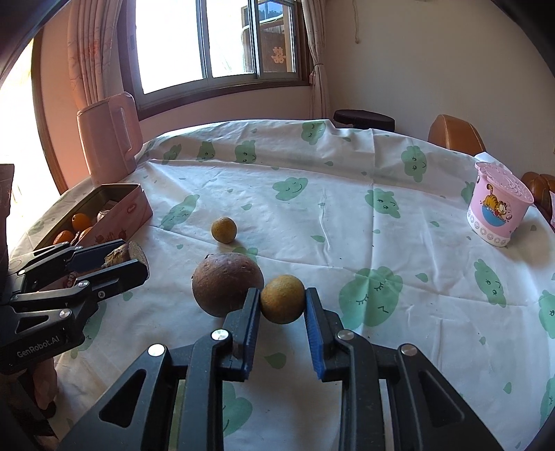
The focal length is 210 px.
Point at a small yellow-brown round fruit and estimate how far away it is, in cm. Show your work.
Pixel: (283, 304)
Edges: (281, 275), (285, 324)
Size in pixels = sqrt((285 - 281)^2 + (324 - 275)^2) = 49 px
Real size: about 2.7 cm
Distance from the camera = focal length * real size / size in pixels = 210 * 2.7 / 49 = 11.6 cm
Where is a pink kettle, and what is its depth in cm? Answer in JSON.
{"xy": [109, 139], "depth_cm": 33.1}
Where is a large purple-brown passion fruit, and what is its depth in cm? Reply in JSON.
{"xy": [227, 289], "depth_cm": 12.3}
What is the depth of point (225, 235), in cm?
20.0
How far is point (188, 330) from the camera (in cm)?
13.9
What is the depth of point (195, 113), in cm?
114.2
